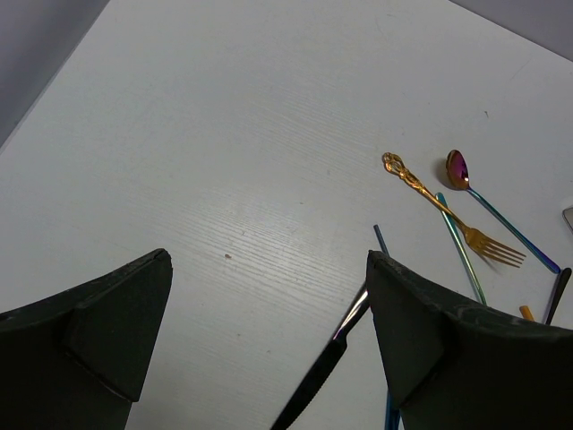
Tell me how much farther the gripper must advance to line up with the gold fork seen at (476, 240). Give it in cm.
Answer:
17.0 cm from the fingertips.
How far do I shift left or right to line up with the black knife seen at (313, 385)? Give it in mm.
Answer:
39 mm to the right or so.
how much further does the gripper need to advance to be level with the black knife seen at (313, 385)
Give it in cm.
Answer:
1.1 cm ahead.
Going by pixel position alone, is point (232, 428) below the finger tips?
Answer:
Yes.
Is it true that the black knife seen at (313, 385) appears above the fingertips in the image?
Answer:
No.
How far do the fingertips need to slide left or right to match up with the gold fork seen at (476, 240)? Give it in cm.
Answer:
Roughly 24.6 cm to the right.
